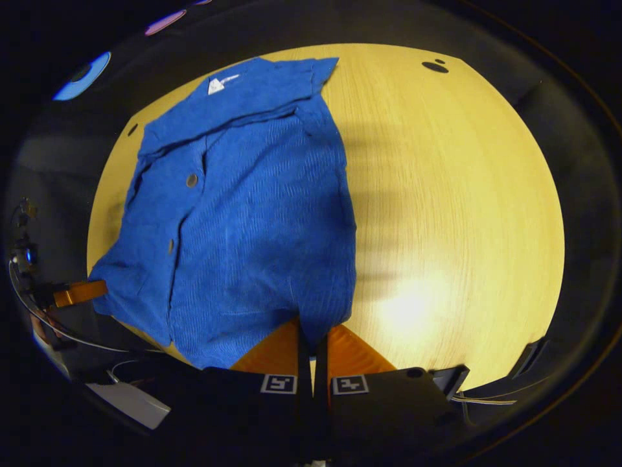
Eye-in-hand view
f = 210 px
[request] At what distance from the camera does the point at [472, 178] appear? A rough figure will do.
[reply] 0.18 metres
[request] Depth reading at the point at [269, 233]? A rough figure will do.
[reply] 0.22 metres
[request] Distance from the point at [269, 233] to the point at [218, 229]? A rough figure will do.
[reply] 0.07 metres
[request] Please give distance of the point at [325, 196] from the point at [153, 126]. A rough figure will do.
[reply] 0.47 metres
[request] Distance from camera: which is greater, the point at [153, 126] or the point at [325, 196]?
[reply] the point at [153, 126]
